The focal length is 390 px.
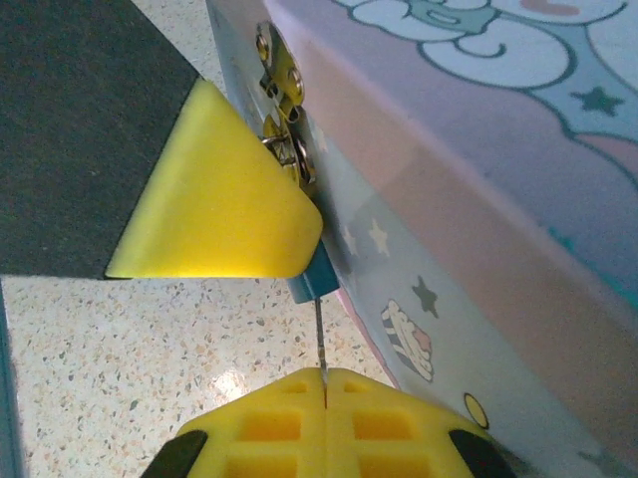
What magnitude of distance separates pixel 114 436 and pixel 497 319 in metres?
0.195

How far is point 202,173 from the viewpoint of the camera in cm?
6.3

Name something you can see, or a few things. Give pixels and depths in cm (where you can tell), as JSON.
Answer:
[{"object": "padlock", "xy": [288, 148], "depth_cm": 8.5}, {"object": "key", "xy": [319, 340]}, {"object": "tin", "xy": [478, 198], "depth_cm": 3.8}]

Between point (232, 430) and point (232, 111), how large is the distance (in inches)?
2.09

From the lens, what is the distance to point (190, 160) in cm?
6.1

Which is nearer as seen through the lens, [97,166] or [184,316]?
[97,166]

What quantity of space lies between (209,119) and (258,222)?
2.1 centimetres

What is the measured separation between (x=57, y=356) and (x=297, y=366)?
0.146 m

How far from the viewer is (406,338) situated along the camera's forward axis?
7.5cm

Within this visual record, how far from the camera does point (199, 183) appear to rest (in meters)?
0.063

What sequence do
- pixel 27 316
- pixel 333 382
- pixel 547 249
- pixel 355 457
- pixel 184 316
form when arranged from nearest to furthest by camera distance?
1. pixel 547 249
2. pixel 355 457
3. pixel 333 382
4. pixel 184 316
5. pixel 27 316

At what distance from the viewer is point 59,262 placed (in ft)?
0.192

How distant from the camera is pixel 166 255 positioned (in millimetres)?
63

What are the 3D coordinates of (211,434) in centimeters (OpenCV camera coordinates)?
(-1.8, 3.1, 6.3)

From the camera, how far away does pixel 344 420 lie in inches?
2.64

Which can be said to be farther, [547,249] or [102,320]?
[102,320]

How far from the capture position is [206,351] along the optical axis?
0.592 ft

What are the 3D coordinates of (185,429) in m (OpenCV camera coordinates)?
(-0.023, 0.031, 0.065)
